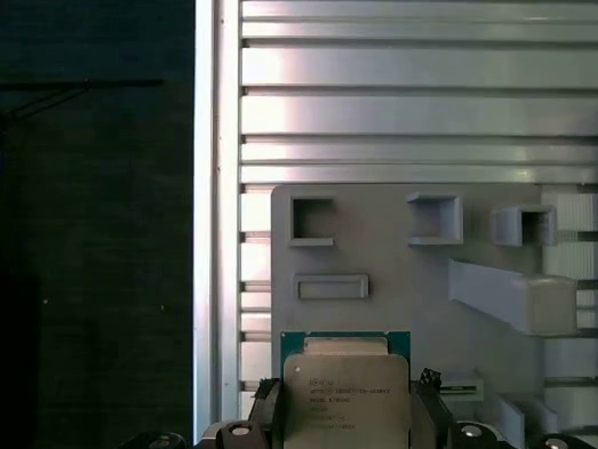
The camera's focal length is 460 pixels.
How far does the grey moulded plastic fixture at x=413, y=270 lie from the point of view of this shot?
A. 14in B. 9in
A. 14in
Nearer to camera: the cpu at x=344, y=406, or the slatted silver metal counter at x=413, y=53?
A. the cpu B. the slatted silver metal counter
A. the cpu
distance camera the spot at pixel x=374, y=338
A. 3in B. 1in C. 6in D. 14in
C. 6in
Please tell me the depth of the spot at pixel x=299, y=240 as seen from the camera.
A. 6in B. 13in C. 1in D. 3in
B. 13in
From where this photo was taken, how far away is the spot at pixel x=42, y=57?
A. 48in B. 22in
A. 48in
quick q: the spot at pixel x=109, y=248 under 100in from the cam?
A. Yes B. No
A. Yes
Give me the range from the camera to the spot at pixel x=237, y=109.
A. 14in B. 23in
A. 14in
